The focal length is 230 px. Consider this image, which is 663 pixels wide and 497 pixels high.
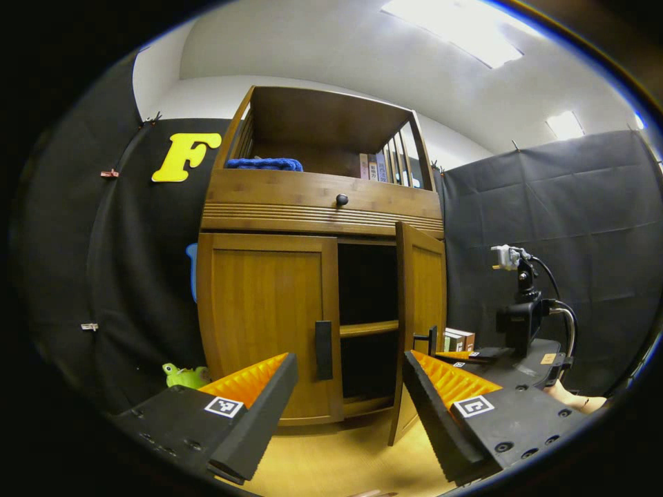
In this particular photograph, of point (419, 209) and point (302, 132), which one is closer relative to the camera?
point (419, 209)

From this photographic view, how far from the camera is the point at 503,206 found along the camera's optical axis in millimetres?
954

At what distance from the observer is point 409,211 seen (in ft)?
1.647

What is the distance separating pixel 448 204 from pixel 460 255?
1.323 ft

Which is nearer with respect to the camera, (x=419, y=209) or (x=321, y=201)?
(x=321, y=201)

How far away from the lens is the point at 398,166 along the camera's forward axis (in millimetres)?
761

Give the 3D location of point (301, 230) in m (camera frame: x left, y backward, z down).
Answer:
(0.060, -0.432, -0.041)

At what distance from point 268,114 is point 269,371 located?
2.855ft

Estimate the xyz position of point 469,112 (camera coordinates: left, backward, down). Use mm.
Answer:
(-1454, -1608, -1712)

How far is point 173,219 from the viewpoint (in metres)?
0.713

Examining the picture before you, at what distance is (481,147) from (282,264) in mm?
2902

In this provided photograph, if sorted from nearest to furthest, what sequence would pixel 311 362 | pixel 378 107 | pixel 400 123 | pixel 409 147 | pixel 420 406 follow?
pixel 420 406 < pixel 311 362 < pixel 378 107 < pixel 400 123 < pixel 409 147

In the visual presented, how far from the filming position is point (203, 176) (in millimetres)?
783

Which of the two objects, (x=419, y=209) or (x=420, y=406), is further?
(x=419, y=209)

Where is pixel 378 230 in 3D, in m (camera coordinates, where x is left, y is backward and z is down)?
(-0.101, -0.472, -0.044)

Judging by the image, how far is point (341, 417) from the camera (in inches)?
15.19

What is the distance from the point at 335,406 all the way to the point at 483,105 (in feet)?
9.389

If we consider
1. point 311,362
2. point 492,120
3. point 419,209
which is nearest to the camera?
point 311,362

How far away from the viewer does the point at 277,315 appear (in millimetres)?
396

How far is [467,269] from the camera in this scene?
1135 mm

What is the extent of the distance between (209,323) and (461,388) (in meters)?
0.416

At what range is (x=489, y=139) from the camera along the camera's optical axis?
1.931 meters

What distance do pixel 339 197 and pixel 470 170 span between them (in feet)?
4.072
